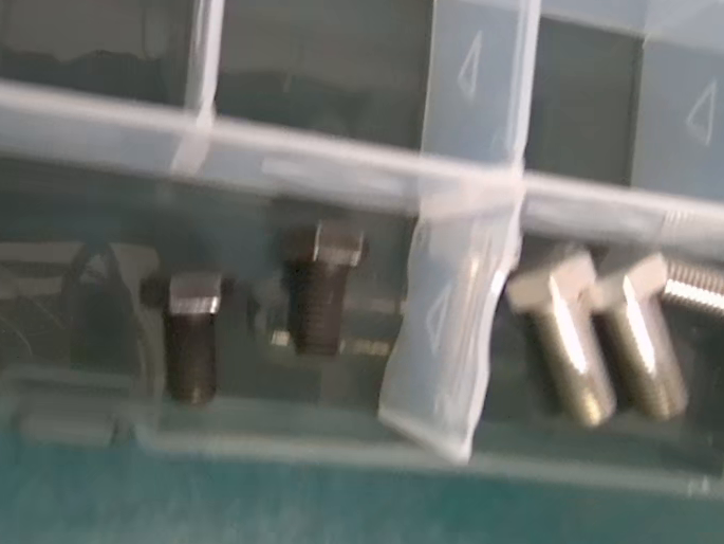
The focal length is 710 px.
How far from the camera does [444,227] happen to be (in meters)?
0.201

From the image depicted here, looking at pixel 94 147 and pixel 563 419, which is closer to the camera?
pixel 94 147

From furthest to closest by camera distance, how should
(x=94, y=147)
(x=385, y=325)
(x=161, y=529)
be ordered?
1. (x=385, y=325)
2. (x=161, y=529)
3. (x=94, y=147)

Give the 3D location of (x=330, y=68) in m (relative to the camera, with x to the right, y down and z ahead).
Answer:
(-0.011, -0.055, 0.216)

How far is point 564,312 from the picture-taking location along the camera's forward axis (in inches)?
8.51

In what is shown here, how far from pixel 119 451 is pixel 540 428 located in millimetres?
128

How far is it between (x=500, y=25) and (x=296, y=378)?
101 mm

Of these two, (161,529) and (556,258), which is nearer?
(161,529)

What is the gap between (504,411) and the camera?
228mm

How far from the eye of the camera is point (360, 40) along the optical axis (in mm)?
219

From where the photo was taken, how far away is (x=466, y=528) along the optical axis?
0.739 ft

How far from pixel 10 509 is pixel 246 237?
9.7cm

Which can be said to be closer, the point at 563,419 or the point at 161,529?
the point at 161,529

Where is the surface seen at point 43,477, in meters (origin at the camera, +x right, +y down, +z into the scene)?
(-0.089, 0.053, 0.183)

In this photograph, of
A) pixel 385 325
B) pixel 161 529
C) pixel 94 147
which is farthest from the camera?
pixel 385 325

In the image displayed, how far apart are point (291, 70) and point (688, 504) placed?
0.185 metres

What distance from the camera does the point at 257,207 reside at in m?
0.205

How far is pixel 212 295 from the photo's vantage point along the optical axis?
0.178 m

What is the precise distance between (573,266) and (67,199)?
142 millimetres

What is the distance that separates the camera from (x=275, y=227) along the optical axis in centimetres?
20.7

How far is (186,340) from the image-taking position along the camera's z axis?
18.1cm

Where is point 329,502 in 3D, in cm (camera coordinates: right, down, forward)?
(-1.1, 6.4, 21.1)

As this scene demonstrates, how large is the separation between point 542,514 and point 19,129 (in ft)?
0.612
